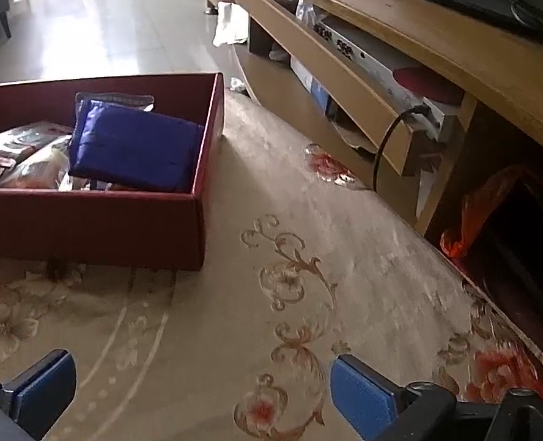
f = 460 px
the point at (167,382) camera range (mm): 257
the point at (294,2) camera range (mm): 750
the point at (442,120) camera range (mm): 431
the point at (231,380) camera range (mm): 262
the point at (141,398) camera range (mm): 248
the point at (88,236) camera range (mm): 295
